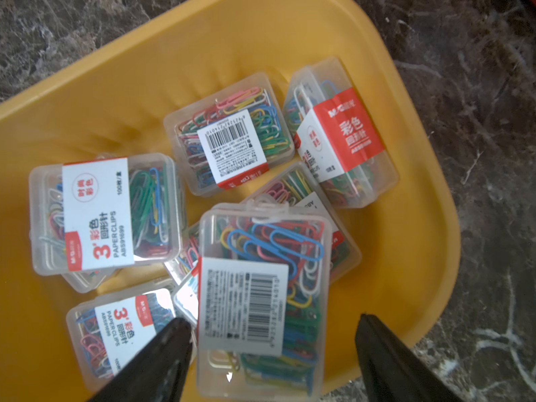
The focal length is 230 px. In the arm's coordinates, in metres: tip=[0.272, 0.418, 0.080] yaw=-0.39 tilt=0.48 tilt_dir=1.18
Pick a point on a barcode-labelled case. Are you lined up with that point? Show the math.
Barcode-labelled case: at (262, 278)
Spot straight below the gripper: (275, 328)
Offset right in the image ~ -0.004 m
Offset up in the image ~ 0.024 m
Image right, in the arm's axes = (cos(yaw), sin(yaw)) = (cos(-0.39), sin(-0.39)) = (0.925, -0.380)
Image up, in the arm's axes = (-sin(yaw), cos(yaw)) = (0.380, 0.925)
Move = offset right * image right + offset up * image up = -0.004 * (0.925, -0.380) + 0.024 * (0.380, 0.925) = (0.005, 0.024) m
Target = tip + move = (0.272, 0.418) + (0.005, 0.024) = (0.277, 0.442) m
Length of the move = sqrt(0.005**2 + 0.024**2) = 0.025 m
Lined up (within 0.02 m)? 0.025 >= 0.02, so no
